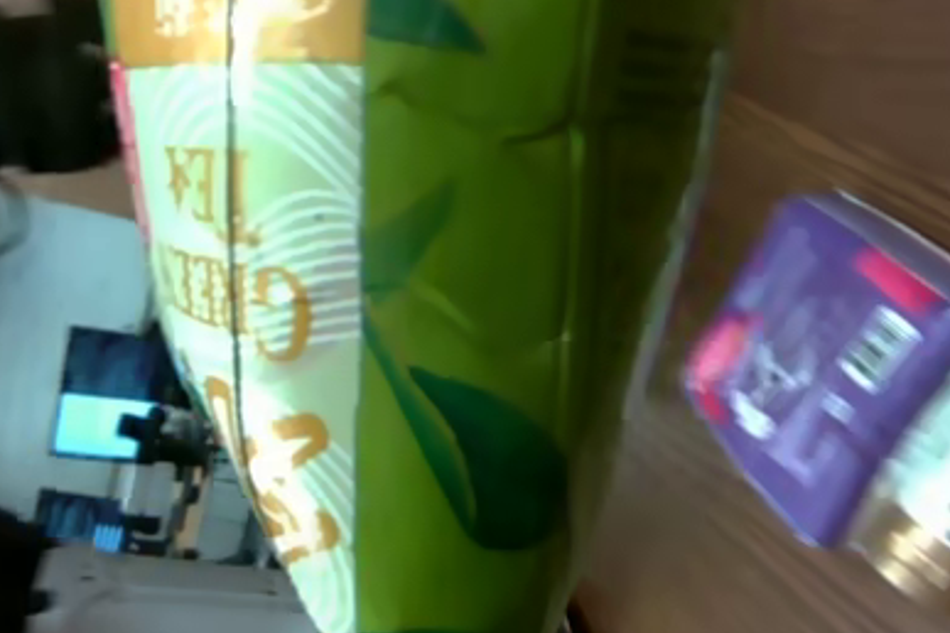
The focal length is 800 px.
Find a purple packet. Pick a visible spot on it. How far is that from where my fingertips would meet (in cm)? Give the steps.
Where the fingertips would meet: at (440, 600), depth ~ 9.5 cm
Purple packet: at (850, 322), depth ~ 34.4 cm
Ahead = object depth - fingertip depth = 34.4 - 9.5 = 24.9 cm
Right of the fingertips ~ 17.8 cm
Down from the fingertips ~ -2.9 cm
Straight-line distance = sqrt(ahead**2 + right**2 + down**2) = sqrt(24.9**2 + 17.8**2 + (-2.9)**2) = 30.7 cm
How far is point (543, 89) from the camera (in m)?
0.06
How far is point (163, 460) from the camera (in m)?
2.50
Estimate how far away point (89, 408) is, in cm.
287.1
